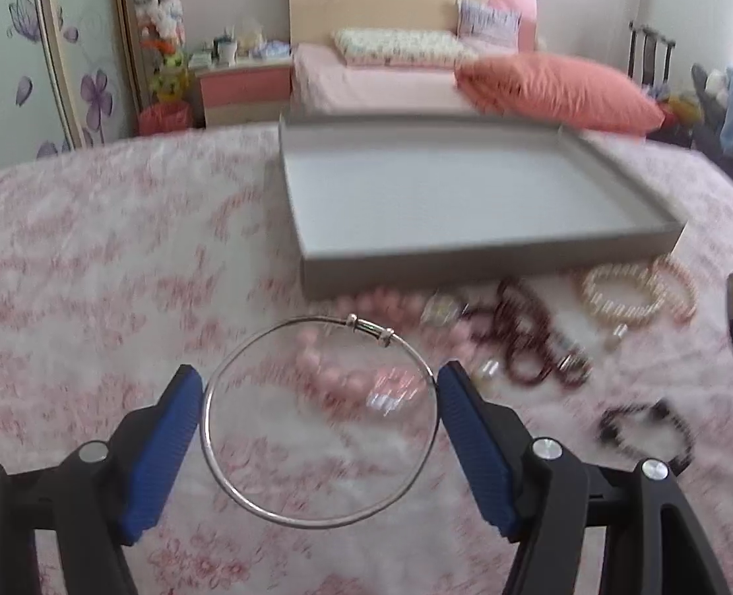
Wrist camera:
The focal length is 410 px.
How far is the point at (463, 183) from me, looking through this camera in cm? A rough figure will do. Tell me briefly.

It's about 34 cm away.

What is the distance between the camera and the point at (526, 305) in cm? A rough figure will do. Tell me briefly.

24 cm, roughly.

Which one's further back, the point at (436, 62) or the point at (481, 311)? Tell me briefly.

The point at (436, 62) is further away.

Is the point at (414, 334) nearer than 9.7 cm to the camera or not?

No

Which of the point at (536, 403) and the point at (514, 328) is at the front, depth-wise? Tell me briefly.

The nearer one is the point at (536, 403).

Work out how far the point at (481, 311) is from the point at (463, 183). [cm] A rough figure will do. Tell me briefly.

It comes to 15 cm.

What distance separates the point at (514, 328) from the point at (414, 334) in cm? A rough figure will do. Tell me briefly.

Straight line: 6 cm.

